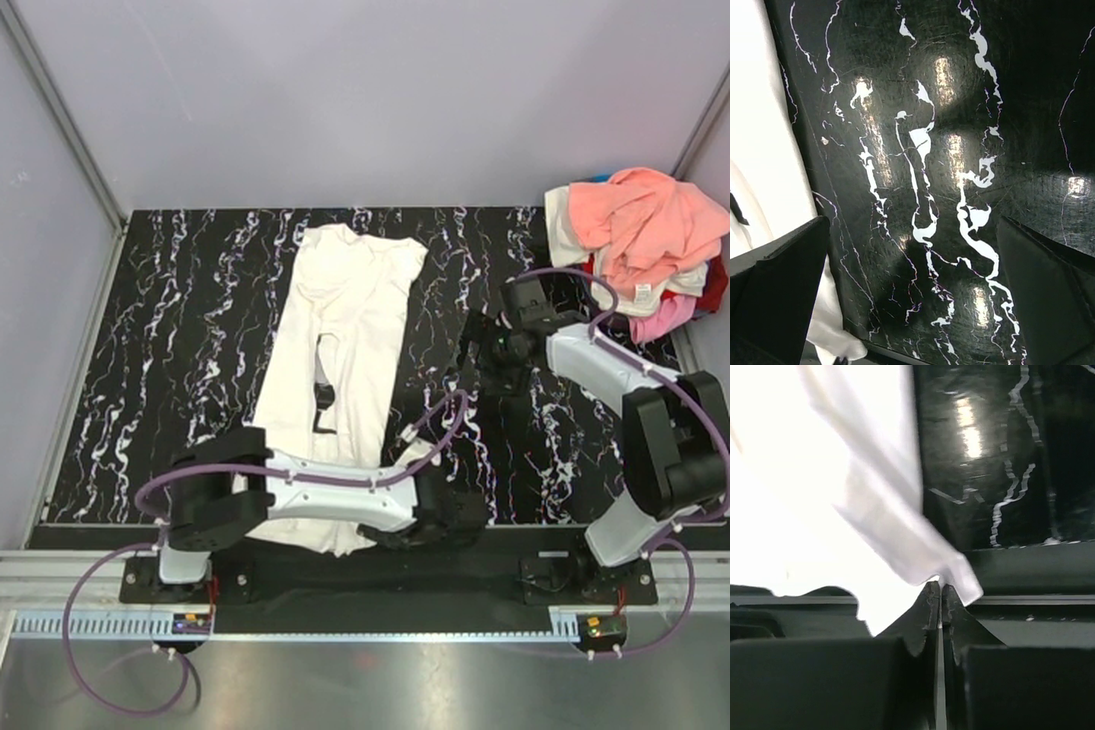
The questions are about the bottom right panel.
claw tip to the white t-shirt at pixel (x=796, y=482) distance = 3.9 inches
